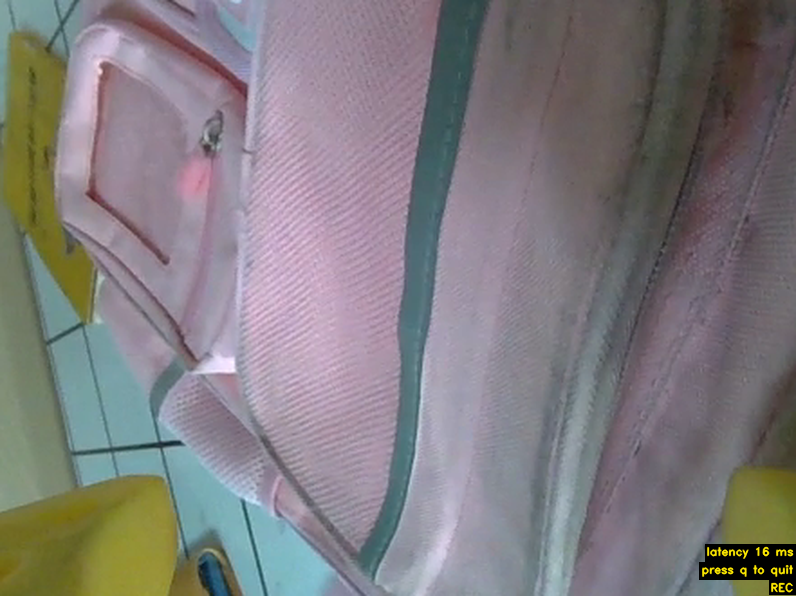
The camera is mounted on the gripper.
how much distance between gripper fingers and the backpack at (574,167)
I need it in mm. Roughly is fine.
That's about 54 mm.
